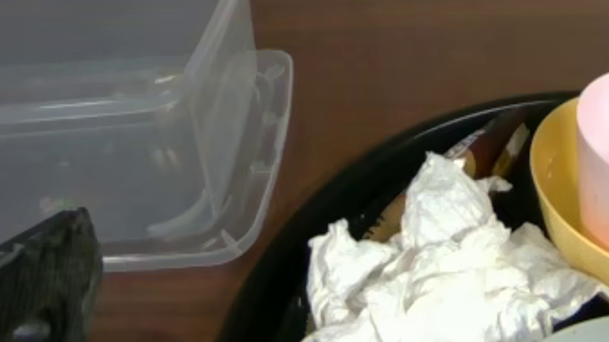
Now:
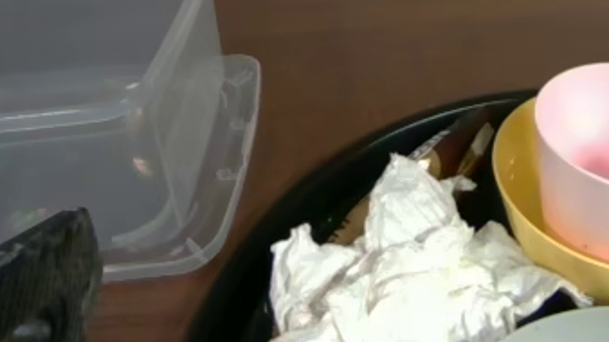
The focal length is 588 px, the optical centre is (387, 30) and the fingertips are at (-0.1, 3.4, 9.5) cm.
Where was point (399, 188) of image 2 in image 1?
[435, 186]
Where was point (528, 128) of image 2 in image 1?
[568, 130]
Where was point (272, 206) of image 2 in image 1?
[305, 201]
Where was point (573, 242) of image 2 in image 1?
out of view
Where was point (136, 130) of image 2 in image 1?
[174, 122]
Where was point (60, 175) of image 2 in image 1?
[98, 165]
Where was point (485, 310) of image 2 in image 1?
[521, 312]
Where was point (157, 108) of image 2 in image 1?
[196, 101]
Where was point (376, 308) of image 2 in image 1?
[413, 306]
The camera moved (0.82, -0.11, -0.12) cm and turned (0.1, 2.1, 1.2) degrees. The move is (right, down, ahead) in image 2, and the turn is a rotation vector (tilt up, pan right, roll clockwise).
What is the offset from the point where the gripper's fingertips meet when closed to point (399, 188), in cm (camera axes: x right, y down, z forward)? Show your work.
Match in image 1: (435, 186)
Lens distortion: small
With the camera's turn undone = (435, 186) rotated by (-0.1, -2.1, -1.2) degrees = (417, 186)
Parallax in x = 417 - 399 = 18 px
Pixels from centre = 417 - 387 = 30 px
Depth = (focal length * move right - pixels from centre * move ahead) / parallax = (588 * 0.82 - 30 * (-0.12)) / 18 = (482.16 - (-3.6)) / 18 = 485.76 / 18 = 27.0 cm
Right of the camera = (x - centre x) * depth / focal length = (399 - 387) * 27.0 / 588 = 0.6 cm
Down from the camera = (y - centre y) * depth / focal length = (188 - 30) * 27.0 / 588 = 7.3 cm
From the fingertips = (right, down, depth) - fingertips = (0.6, 7.3, 27.0) - (-0.1, 3.4, 9.5) = (0.7, 3.9, 17.5) cm
Between the fingers? no
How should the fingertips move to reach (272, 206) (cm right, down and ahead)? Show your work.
Match in image 1: (305, 201)
Lens distortion: small
With the camera's turn undone = (305, 201) rotated by (-0.1, -2.1, -1.2) degrees = (287, 205)
Parallax in x = 287 - 272 = 15 px
Pixels from centre = 287 - 387 = -100 px
Depth = (focal length * move right - pixels from centre * move ahead) / parallax = (588 * 0.82 - (-100) * (-0.12)) / 15 = (482.16 - 12) / 15 = 470.16 / 15 = 31.3 cm
Right of the camera = (x - centre x) * depth / focal length = (272 - 387) * 31.3 / 588 = -6.1 cm
Down from the camera = (y - centre y) * depth / focal length = (206 - 30) * 31.3 / 588 = 9.4 cm
From the fingertips = (right, down, depth) - fingertips = (-6.1, 9.4, 31.3) - (-0.1, 3.4, 9.5) = (-6.0, 6.0, 21.8) cm
Between the fingers? no
